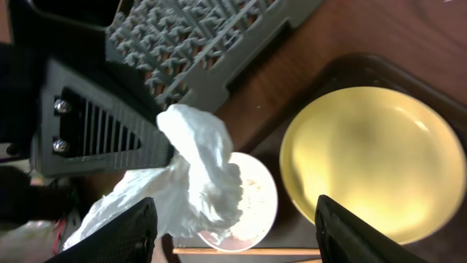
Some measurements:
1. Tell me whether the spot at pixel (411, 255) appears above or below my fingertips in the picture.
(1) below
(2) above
(1)
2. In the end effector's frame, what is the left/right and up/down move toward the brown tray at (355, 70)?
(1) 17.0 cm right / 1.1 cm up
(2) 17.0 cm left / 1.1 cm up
(1)
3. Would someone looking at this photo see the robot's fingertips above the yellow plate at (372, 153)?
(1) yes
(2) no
(2)
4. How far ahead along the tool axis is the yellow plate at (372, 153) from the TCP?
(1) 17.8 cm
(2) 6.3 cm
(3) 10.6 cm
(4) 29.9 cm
(1)
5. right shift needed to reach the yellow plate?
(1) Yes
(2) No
(1)
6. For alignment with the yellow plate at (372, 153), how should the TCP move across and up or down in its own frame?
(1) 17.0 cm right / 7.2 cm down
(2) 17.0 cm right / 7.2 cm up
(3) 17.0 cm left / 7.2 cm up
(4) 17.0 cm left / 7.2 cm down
(1)
